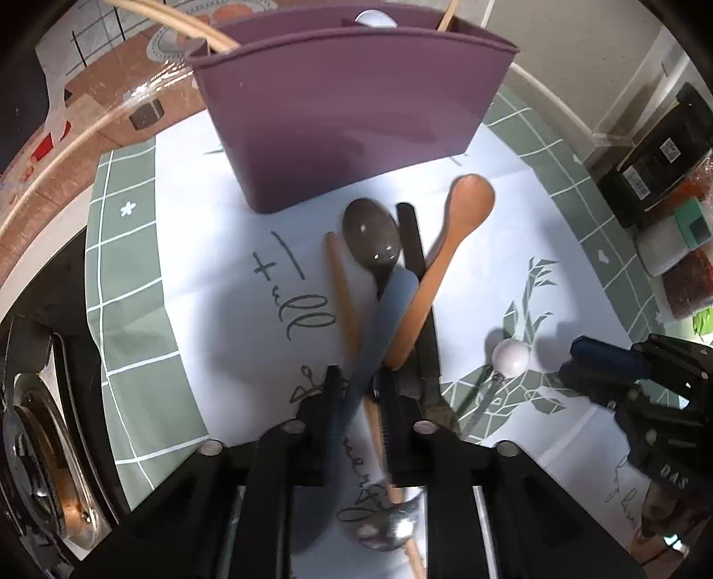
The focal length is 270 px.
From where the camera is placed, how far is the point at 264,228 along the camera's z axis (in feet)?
0.49

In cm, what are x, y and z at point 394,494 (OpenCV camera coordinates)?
(1.9, 9.7, 11.2)

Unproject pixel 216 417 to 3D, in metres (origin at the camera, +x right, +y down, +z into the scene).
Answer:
(-0.071, 0.059, 0.117)

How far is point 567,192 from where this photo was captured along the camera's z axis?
0.19m

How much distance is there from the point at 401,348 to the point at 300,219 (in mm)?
93

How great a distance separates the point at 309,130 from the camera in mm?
110

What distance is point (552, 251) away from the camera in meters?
0.17

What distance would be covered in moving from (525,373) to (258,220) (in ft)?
0.61

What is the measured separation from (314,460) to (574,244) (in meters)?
0.24

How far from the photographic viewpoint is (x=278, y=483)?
2.18 inches

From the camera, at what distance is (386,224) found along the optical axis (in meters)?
0.16

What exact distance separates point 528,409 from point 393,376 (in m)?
0.10

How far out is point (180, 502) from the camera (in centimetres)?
4.4

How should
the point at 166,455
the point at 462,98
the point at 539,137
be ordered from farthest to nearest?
the point at 539,137 > the point at 462,98 > the point at 166,455

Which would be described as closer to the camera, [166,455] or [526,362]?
[166,455]

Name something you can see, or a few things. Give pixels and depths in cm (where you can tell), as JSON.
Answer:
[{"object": "stove burner", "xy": [31, 446]}, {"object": "wooden spoon", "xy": [450, 241], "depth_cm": 15.2}, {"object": "metal spoon", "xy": [388, 526], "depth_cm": 10.6}, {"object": "pale blue handle", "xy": [385, 325], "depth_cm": 13.0}, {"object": "black knife", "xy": [417, 267], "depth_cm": 15.0}, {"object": "chopstick", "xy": [341, 290], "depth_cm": 14.3}]

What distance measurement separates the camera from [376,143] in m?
0.14

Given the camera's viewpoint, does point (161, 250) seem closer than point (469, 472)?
No
